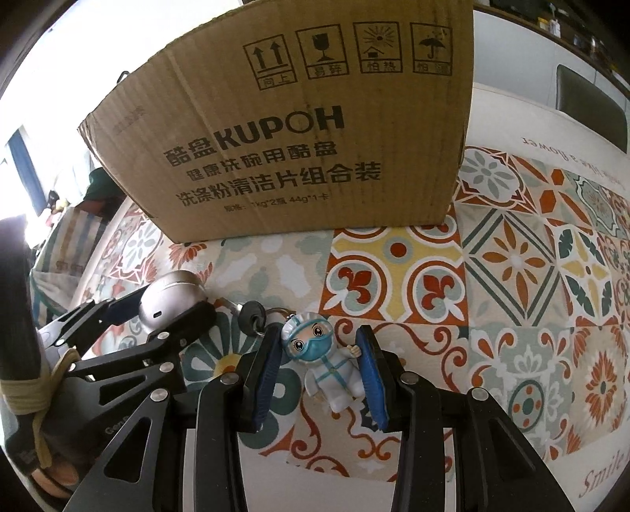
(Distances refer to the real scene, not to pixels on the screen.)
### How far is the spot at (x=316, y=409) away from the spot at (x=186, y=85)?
6.9 inches

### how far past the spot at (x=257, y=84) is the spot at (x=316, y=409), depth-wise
1.5 inches

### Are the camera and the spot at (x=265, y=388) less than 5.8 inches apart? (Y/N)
Y

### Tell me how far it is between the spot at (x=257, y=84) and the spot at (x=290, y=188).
2.6 inches

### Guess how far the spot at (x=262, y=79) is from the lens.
3.0 inches

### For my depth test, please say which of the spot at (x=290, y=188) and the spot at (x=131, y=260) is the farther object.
the spot at (x=131, y=260)

